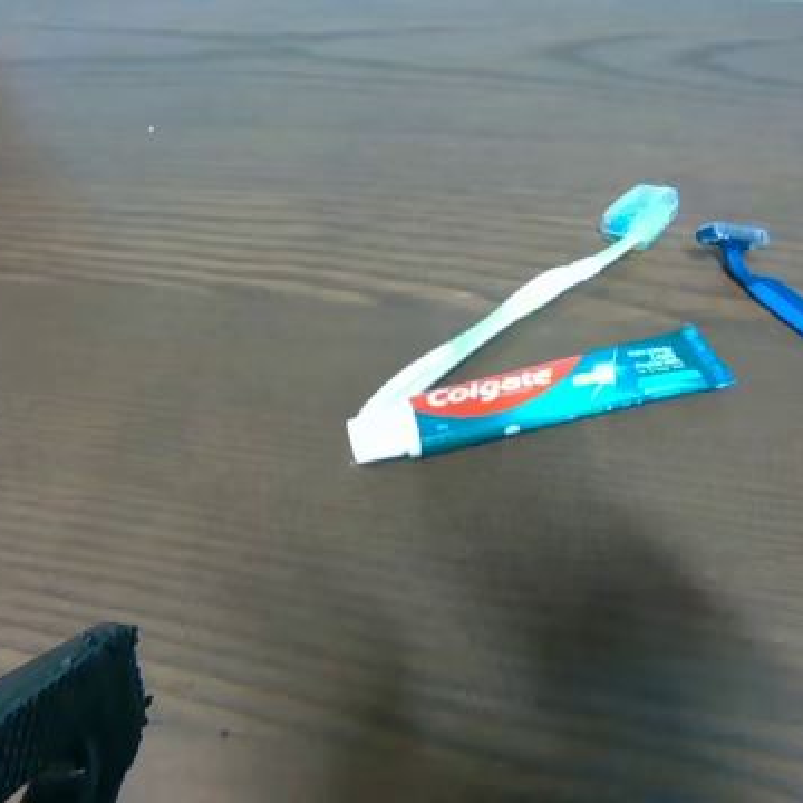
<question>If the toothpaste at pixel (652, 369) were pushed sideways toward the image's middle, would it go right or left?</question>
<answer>left</answer>
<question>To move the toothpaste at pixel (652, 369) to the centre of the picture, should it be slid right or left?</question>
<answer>left</answer>
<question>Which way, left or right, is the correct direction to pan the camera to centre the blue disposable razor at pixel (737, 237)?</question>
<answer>right</answer>
